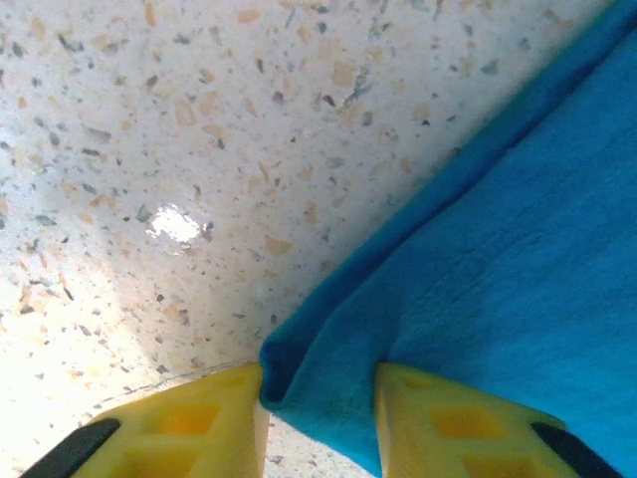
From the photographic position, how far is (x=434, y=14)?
2.48 inches

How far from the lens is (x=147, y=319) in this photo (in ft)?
0.290

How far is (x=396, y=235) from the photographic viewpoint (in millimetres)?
75

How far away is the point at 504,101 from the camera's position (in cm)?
6.7

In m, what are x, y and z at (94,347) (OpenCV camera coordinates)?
(-0.054, 0.026, 0.092)

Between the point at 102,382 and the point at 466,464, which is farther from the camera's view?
the point at 102,382

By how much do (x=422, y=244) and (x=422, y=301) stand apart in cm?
1.2

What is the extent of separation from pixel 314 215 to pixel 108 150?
41 mm

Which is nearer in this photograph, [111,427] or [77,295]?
[111,427]

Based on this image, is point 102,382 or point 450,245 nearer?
point 450,245

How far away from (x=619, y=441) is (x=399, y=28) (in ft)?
0.336

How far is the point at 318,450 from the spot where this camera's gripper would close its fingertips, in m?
0.023

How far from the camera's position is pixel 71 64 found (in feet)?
0.225

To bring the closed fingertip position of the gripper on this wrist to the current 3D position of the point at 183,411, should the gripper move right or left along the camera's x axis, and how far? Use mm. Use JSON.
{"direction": "left", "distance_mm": 26}

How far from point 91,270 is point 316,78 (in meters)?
0.063

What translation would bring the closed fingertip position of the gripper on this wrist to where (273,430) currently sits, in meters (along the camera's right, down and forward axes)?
(-0.013, 0.015, 0.006)

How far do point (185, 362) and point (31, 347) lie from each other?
0.125 feet

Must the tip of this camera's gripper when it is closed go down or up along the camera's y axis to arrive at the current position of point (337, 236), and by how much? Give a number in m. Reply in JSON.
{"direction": "up", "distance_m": 0.035}

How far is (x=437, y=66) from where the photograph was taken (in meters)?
0.066

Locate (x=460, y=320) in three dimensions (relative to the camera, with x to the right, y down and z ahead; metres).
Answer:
(0.029, 0.017, 0.079)

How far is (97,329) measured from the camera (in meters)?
0.090

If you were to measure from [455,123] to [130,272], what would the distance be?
0.073 m

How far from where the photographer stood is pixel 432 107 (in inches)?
2.69

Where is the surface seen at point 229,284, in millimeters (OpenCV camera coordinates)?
(-19, 10, 84)

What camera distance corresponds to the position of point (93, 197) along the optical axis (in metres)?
0.078
